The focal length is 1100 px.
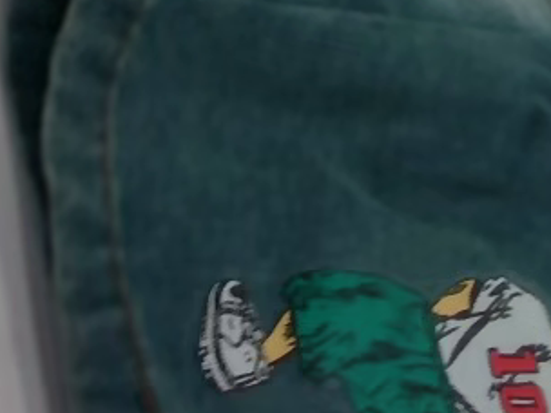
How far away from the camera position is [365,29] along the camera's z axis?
0.290 meters

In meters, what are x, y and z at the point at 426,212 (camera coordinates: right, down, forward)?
(0.041, 0.002, 0.301)

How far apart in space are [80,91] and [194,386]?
0.063 meters

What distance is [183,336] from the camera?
222 mm

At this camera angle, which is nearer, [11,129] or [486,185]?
[11,129]

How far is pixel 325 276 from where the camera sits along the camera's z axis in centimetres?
26.1

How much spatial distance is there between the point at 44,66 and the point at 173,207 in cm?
4.2

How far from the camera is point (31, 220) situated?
218mm

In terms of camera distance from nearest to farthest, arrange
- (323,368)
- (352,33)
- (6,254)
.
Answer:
(6,254), (323,368), (352,33)

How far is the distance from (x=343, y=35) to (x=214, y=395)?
0.352 ft

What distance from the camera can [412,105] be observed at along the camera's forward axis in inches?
11.90

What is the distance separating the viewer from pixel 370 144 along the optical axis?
0.293 m

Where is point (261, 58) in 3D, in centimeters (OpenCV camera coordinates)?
(-0.3, -3.6, 26.7)

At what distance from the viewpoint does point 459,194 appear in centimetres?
31.2

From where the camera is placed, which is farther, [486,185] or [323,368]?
[486,185]

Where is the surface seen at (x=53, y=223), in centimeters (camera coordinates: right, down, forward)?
(-4.3, 0.3, 21.2)

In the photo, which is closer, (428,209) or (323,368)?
(323,368)

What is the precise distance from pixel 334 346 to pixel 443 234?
0.063 m

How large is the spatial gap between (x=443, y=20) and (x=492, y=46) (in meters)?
0.039

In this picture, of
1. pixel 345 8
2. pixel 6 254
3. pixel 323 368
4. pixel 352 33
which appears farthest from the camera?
pixel 345 8

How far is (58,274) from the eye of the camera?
0.209 m

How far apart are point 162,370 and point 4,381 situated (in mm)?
31

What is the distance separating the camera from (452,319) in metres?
0.292
